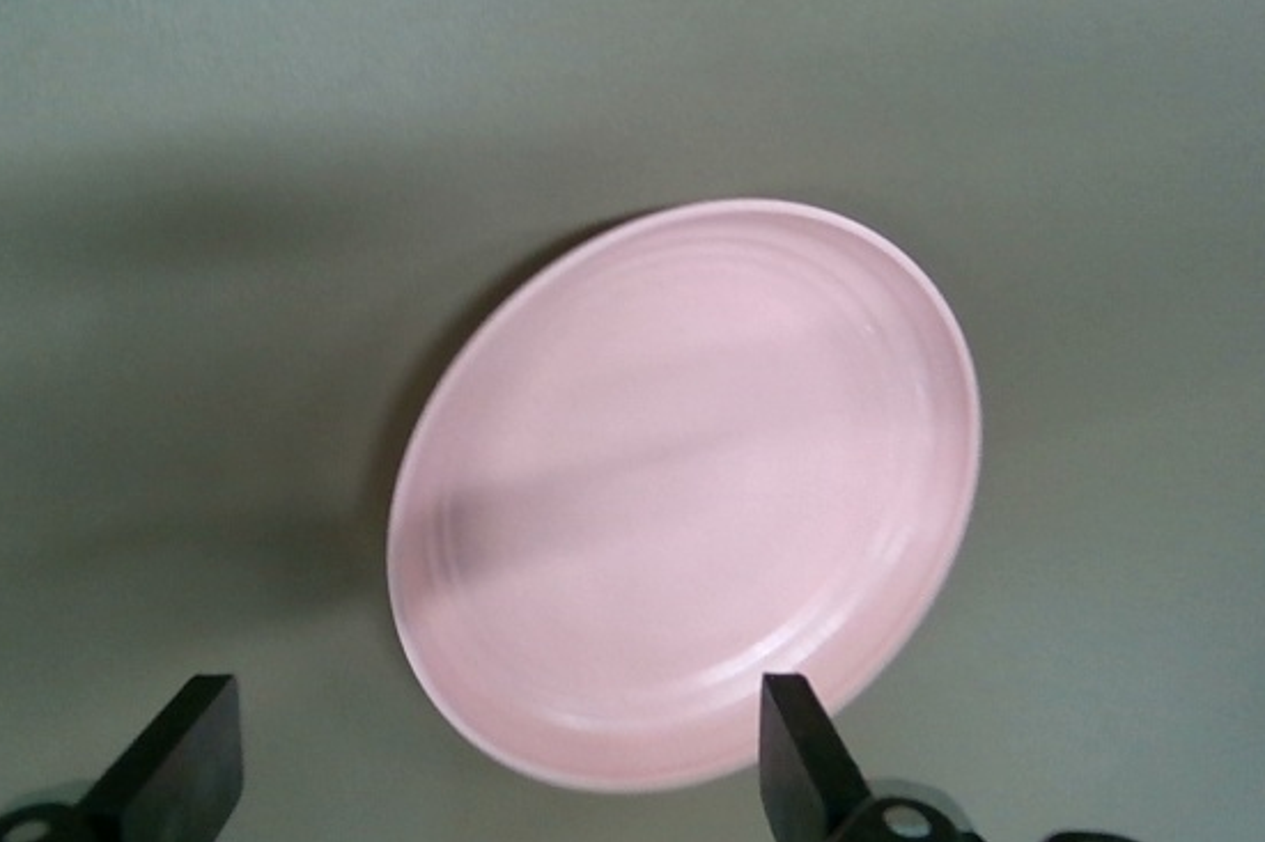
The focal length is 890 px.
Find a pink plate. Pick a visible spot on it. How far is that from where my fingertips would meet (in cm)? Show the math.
Where the fingertips would meet: pixel (502, 695), depth ≈ 16.4 cm
Pink plate: pixel (685, 476), depth ≈ 29.0 cm
Forward = object depth − fingertip depth = 29.0 − 16.4 = 12.6 cm
Right of the fingertips ≈ 5.2 cm
Down from the fingertips ≈ -2.4 cm
Distance = √(forward² + right² + down²) = √(12.6² + 5.2² + (-2.4)²) = 13.8 cm
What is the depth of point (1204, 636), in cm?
41.4
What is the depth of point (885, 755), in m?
0.367
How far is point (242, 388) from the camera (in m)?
0.239
